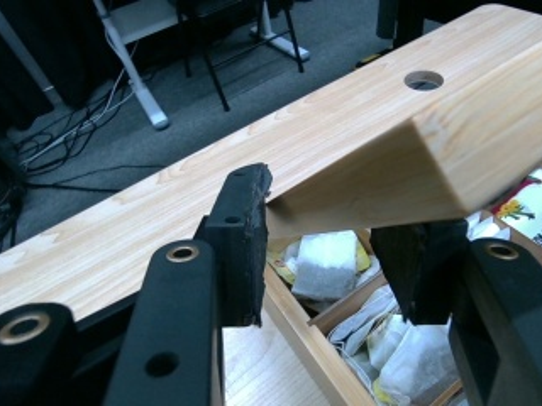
1. Check: the spot at pixel (176, 178) nearer than 10 inches to camera? Answer yes or no.
No
2. Estimate depth: the spot at pixel (46, 264). Report lengths in inches. Leave out the unit.
14.8
3. What is the depth value of the spot at pixel (2, 136)? Report lengths in inches. Leave out the unit.
67.3
4. How much is the distance from the spot at pixel (271, 65) to the spot at pixel (280, 105)? Report lengths in inches. Leave out the unit.
14.7
5. Identify whichever of the spot at pixel (41, 251) and the spot at pixel (280, 105) lies farther from the camera.
spot at pixel (280, 105)
6. At what distance from the camera does the spot at pixel (236, 330) appear? Report lengths in inches. Leave out the unit.
11.5
